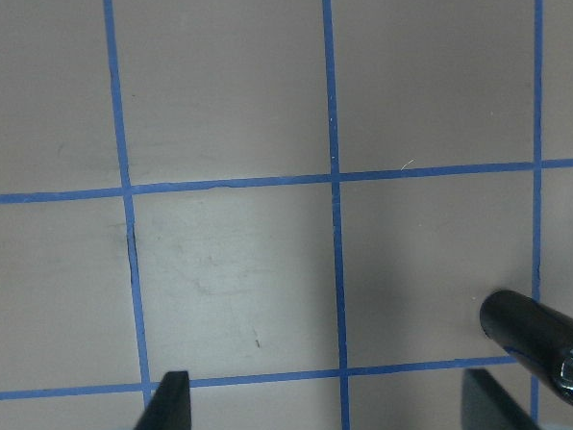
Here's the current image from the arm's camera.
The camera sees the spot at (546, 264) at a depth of 537mm.
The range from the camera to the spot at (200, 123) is 506mm.
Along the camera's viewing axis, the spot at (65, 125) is 502mm out.
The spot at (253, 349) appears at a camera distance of 538mm.
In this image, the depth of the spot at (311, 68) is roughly 503mm.
